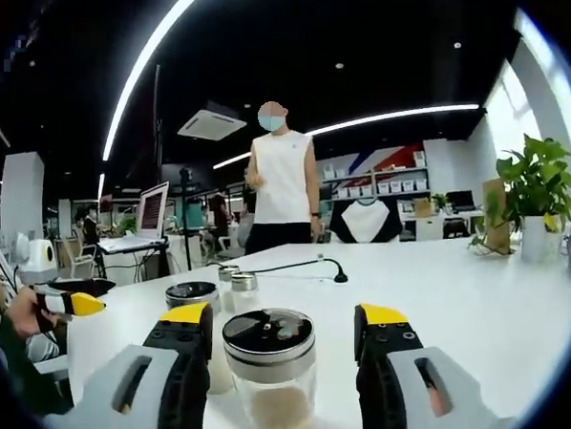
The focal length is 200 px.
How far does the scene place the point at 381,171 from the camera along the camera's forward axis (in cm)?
450.3

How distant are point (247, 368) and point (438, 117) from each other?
499.1 cm

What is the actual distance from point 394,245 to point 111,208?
173.07 inches

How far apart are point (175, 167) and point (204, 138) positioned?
1684 millimetres

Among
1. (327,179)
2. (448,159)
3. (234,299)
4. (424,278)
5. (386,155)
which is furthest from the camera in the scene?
(327,179)

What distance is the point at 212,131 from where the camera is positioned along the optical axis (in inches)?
123.51

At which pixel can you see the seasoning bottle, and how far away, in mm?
(269,372), 80 mm

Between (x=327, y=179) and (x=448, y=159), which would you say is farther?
(x=327, y=179)

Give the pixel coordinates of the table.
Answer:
(457,302)

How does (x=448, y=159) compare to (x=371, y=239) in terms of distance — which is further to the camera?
(x=448, y=159)

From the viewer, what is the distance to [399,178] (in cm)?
424.5

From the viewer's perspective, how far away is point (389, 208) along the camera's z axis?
115.0 centimetres

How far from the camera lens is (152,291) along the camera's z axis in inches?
17.70

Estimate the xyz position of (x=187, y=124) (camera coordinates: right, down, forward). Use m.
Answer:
(-1.543, -1.424, 2.690)

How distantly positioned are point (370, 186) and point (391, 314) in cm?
513.5

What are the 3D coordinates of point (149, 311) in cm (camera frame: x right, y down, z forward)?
(-29.9, 21.4, 33.0)

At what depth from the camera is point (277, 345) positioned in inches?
3.48

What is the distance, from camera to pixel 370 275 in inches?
20.32

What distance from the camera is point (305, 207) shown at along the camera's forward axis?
135.5 cm
